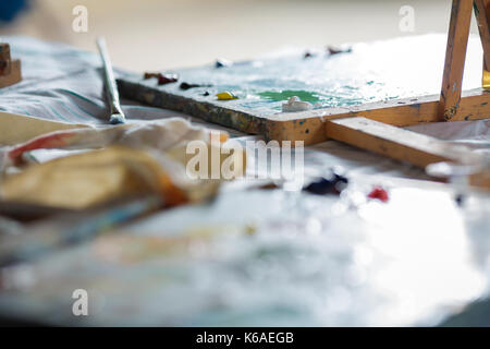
Input: Depth-wise, the wooden stick at (x=394, y=142) or the paint-stained wooden palette at (x=328, y=87): which comes first?
Output: the wooden stick
Input: For this image, determine the depth of the paintbrush at (x=110, y=84).
Output: 1.032 m
Input: I'd like the distance from the camera to pixel (x=52, y=211).
Output: 0.607 m
Input: Find the difference in distance from the camera, pixel (x=175, y=104) versus pixel (x=241, y=227).
Output: 0.396 m
Input: Checking: how far is the paintbrush at (x=110, y=84) from the paint-stained wooden palette at (x=328, y=87)?
Output: 0.243 m
